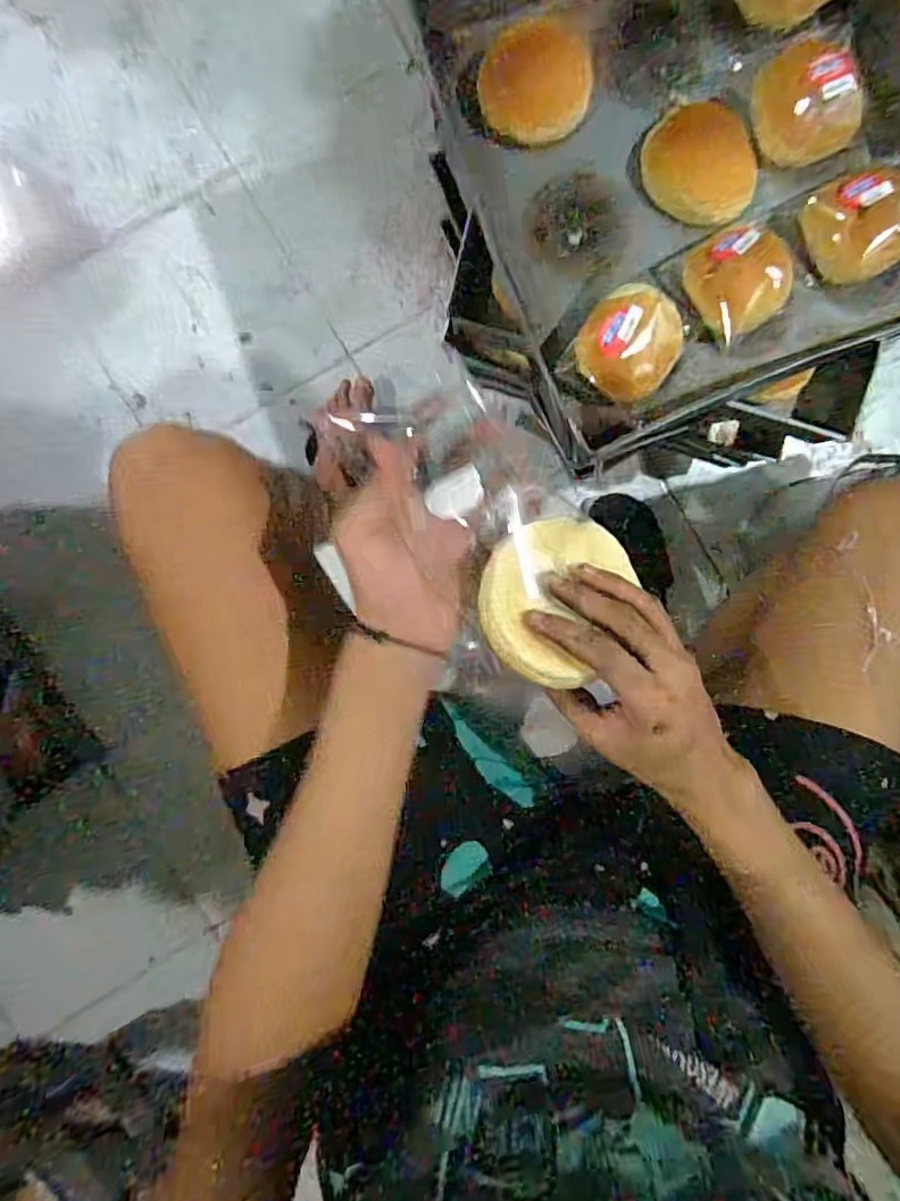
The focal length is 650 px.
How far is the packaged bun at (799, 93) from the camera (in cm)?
58.3
